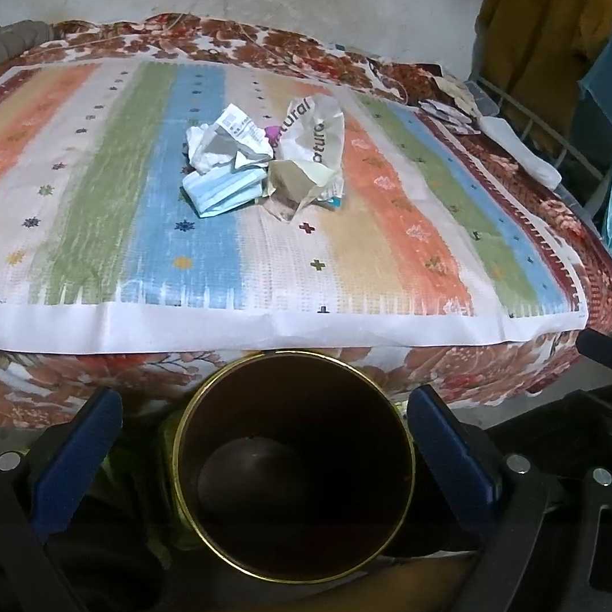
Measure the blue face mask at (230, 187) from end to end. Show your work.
Physical size ~ 9.0 cm
Edges: (189, 197), (264, 179)
Size in the image = sqrt((264 - 189)**2 + (197 - 179)**2) = 77 px
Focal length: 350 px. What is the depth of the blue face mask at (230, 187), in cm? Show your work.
Depth = focal length * physical size / size in the image = 350 * 9.0 / 77 = 40.9 cm
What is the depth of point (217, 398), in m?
0.366
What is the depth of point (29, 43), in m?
0.747
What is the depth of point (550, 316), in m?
0.463
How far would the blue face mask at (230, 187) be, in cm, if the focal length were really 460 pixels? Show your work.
Depth = focal length * physical size / size in the image = 460 * 9.0 / 77 = 53.8 cm
